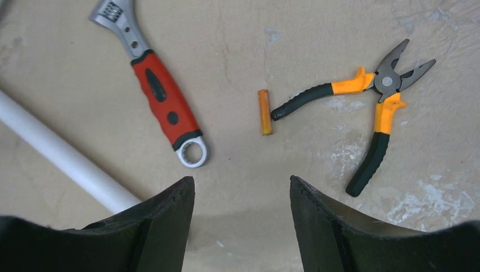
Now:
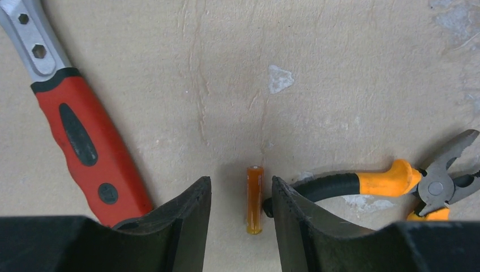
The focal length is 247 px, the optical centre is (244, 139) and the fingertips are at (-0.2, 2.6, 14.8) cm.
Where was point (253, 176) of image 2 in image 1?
[261, 94]
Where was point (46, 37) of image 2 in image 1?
[138, 35]
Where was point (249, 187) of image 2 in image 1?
[260, 102]
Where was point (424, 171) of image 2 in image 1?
[377, 72]
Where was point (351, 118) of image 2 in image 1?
[322, 50]
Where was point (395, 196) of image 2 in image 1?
[360, 93]
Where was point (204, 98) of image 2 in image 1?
[227, 56]
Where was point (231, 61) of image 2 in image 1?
[241, 31]
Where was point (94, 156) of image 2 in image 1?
[164, 95]
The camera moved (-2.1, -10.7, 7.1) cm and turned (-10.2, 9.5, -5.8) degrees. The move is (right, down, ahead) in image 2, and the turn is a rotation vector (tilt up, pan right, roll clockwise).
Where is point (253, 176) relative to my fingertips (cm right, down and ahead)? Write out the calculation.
In image 1: (261, 94)
Lens distortion: small
Corrected for the turn = (261, 94) rotated by (10.2, -9.5, 5.8) degrees = (227, 46)
Shift in y = 46 - 176 = -130 px
Pixels from centre = 46 - 139 = -93 px
Depth = (focal length * move down - pixels from centre * move ahead) / shift = (247 * (-10.7) - (-93) * 7.1) / (-130) = (-2642.9 - (-660.3)) / (-130) = -1982.6 / (-130) = 15.3 cm
Right of the camera = (x - centre x) * depth / focal length = (253 - 244) * 15.3 / 247 = 0.6 cm
Down from the camera = (y - centre y) * depth / focal length = (176 - 139) * 15.3 / 247 = 2.3 cm
Offset = (right, down, depth) - fingertips = (0.6, 2.3, 15.3) - (-0.2, 2.6, 14.8) = (0.8, -0.3, 0.5) cm
Is that point where the fingertips would close? yes
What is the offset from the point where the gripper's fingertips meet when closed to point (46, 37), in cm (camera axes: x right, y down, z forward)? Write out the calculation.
In image 1: (138, 35)
Lens distortion: small
Corrected for the turn = (138, 35) rotated by (10.2, -9.5, 5.8) degrees = (86, -50)
Shift in y = -50 - 37 = -87 px
Pixels from centre = -50 - 139 = -189 px
Depth = (focal length * move down - pixels from centre * move ahead) / shift = (247 * (-10.7) - (-189) * 7.1) / (-87) = (-2642.9 - (-1341.9)) / (-87) = -1301 / (-87) = 15.0 cm
Right of the camera ~ -12.3 cm
Down from the camera ~ -6.2 cm
Offset = (right, down, depth) - fingertips = (-12.3, -6.2, 15.0) - (-0.2, 2.6, 14.8) = (-12.1, -8.8, 0.2) cm
Is that point where the fingertips would close? no
